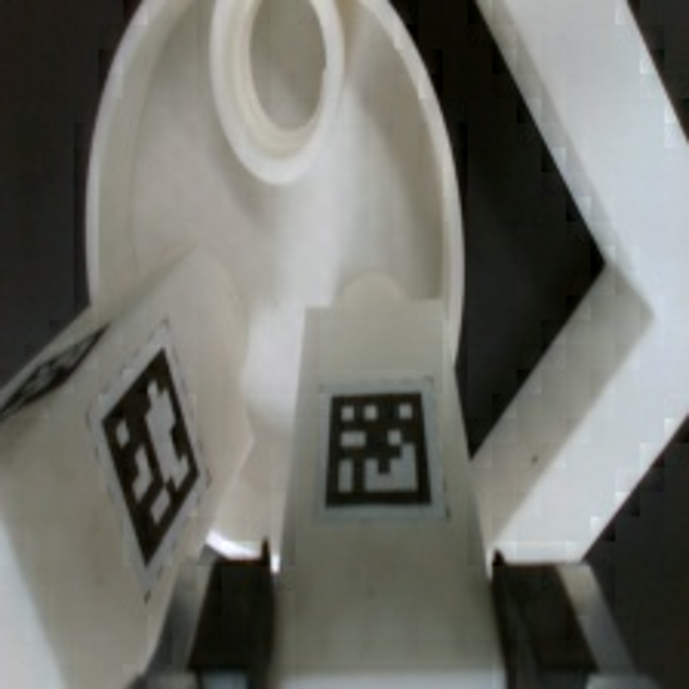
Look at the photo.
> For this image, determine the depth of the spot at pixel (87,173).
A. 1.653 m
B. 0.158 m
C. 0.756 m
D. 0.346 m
B
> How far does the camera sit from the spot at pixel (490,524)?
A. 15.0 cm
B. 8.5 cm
A
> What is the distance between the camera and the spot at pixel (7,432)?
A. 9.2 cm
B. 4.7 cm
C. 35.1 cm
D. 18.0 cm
A
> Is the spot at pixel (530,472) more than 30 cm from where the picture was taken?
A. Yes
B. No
B
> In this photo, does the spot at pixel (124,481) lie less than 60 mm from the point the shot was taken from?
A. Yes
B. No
B
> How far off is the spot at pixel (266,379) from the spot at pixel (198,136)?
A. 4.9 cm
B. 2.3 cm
A
